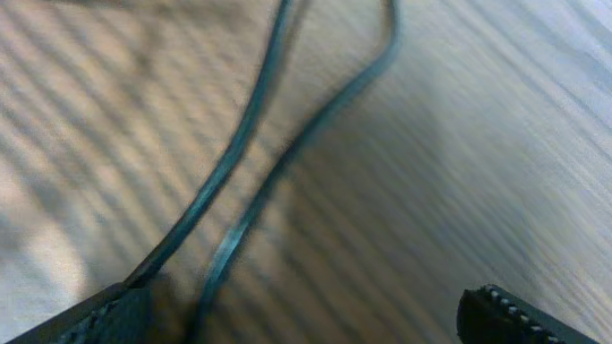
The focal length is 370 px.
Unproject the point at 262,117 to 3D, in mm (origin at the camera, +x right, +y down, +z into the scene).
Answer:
(-16, -20, 133)

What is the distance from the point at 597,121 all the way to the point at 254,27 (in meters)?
0.17

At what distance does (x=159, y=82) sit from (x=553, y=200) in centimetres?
16.3

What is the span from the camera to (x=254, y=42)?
5.66 inches

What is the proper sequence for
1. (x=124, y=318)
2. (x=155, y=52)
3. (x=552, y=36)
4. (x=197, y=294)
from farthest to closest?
(x=552, y=36)
(x=155, y=52)
(x=197, y=294)
(x=124, y=318)

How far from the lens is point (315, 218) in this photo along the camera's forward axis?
125 mm

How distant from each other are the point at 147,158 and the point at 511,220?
0.14 metres

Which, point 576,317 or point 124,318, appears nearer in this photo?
point 124,318

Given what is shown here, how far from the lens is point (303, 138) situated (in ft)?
0.44

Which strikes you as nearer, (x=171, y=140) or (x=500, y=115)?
(x=171, y=140)

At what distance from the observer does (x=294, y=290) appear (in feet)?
0.38

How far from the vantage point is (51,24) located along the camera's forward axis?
0.13 metres

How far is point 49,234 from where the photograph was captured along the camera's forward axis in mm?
103

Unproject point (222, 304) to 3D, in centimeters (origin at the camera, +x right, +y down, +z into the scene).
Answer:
(-2.5, 3.9, 10.8)

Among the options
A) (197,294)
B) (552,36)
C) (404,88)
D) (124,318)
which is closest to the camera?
(124,318)

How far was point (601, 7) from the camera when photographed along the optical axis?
0.21 meters

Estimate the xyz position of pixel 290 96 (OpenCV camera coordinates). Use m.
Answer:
(-0.006, -0.028, 0.139)

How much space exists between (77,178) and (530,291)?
16.1cm

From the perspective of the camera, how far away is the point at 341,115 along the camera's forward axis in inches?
5.59

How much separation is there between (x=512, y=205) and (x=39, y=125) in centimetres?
17.2

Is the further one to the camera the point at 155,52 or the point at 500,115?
the point at 500,115

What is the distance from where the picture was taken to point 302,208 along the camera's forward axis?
0.12 m

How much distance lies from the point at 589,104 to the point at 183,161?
0.19 meters
